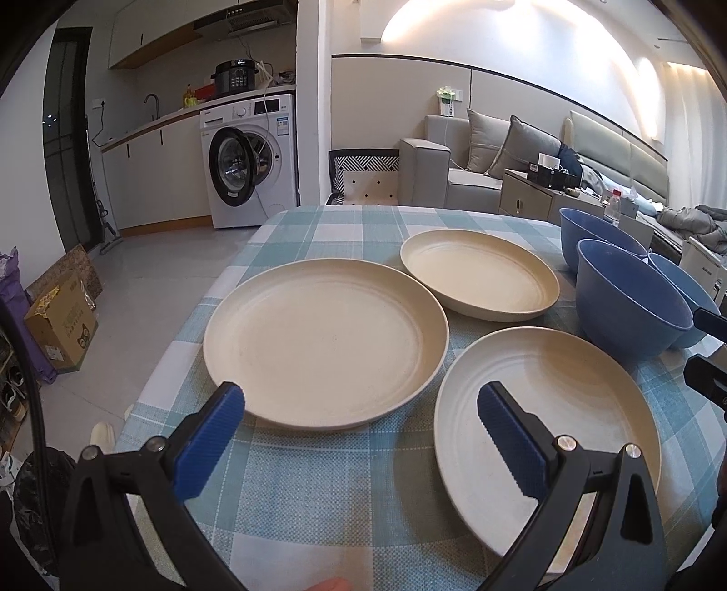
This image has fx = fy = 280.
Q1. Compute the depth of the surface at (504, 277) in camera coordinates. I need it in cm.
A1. 32.1 cm

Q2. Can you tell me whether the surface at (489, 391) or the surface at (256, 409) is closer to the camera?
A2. The surface at (489, 391)

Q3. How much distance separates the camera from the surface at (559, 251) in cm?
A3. 41.5 cm

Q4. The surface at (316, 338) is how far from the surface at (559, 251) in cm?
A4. 46.0 cm

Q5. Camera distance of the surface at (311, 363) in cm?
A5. 21.4 cm

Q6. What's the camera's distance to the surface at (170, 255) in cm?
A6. 143.2 cm

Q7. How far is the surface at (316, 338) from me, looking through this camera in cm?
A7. 23.5 cm

